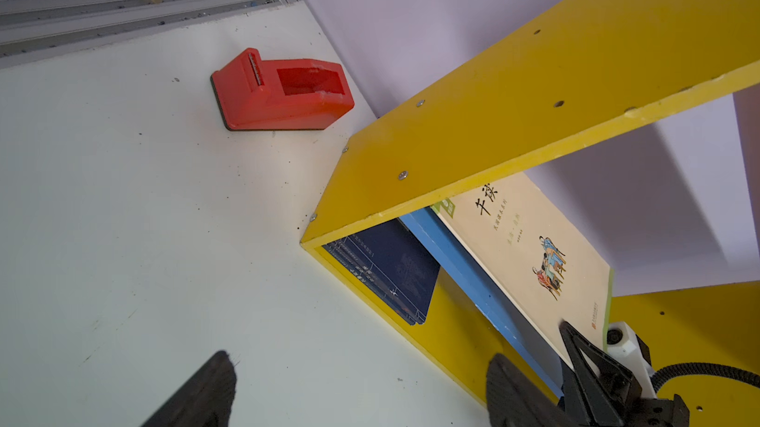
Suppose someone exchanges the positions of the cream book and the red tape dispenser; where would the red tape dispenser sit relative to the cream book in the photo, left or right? right
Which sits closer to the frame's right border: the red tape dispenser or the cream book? the cream book
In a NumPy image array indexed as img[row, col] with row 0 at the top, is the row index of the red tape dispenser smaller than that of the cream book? yes
